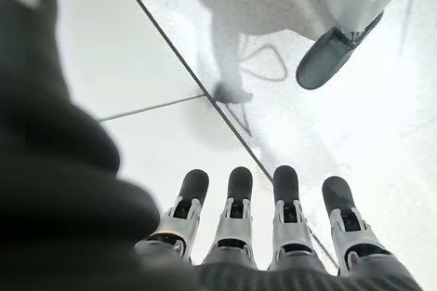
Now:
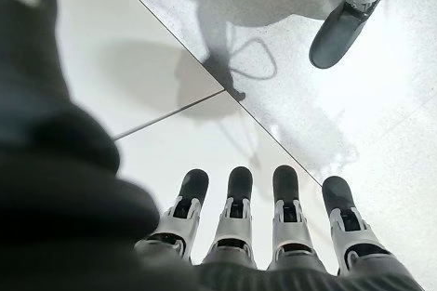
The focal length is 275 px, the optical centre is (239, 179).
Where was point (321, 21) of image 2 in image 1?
[312, 42]
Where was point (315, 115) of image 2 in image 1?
[295, 134]
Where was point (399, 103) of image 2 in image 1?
[377, 135]
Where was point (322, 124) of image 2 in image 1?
[300, 144]
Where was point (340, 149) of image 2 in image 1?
[315, 171]
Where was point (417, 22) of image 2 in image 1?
[404, 59]
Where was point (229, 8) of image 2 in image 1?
[222, 14]
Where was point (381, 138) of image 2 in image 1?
[356, 166]
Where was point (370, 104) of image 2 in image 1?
[349, 132]
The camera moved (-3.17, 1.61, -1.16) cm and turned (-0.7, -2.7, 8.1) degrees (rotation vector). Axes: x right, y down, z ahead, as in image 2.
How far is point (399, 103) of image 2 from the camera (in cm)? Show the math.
In image 1: (377, 135)
Lens distortion: small
Without the rotation = (377, 135) rotated by (0.7, 2.7, -8.1) degrees = (386, 110)
Disparity in x = 386 - 399 = -13 px
Pixels from centre = 386 - 239 = 147 px
Depth = (focal length * move right - pixels from centre * move ahead) / disparity = (275 * (-3.17) - 147 * (-1.16)) / (-13) = (-871.75 - (-170.52)) / (-13) = -701.23 / (-13) = 53.9 cm
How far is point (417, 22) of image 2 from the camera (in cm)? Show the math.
In image 1: (404, 59)
Lens distortion: small
Without the rotation = (404, 59) rotated by (0.7, 2.7, -8.1) degrees = (403, 28)
Disparity in x = 403 - 417 = -14 px
Pixels from centre = 403 - 239 = 164 px
Depth = (focal length * move right - pixels from centre * move ahead) / disparity = (275 * (-3.17) - 164 * (-1.16)) / (-14) = (-871.75 - (-190.24)) / (-14) = -681.51 / (-14) = 48.7 cm
